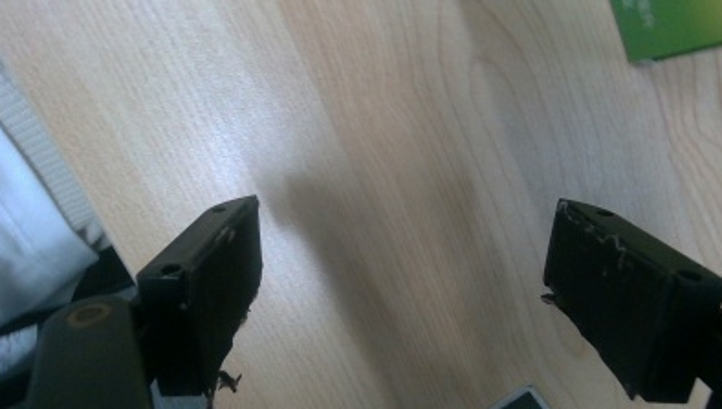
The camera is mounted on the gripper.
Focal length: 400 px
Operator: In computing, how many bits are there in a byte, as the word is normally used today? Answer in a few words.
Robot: Eight bits
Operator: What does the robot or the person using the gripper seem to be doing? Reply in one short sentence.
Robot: The open gripper is above a table, but it isn't clear what the task is.
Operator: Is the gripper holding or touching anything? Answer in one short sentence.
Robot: No, its jaws are open with nothing between them.
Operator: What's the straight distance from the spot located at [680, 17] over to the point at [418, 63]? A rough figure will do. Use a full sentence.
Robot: From the spot located at [680, 17] to the point at [418, 63] it is 8 cm.
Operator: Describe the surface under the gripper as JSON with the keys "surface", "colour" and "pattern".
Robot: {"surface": "tabletop", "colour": "light brown", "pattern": "wood grain"}
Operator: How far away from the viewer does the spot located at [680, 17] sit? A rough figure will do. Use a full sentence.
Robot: Judging by eye, the spot located at [680, 17] is 11 cm from the camera.
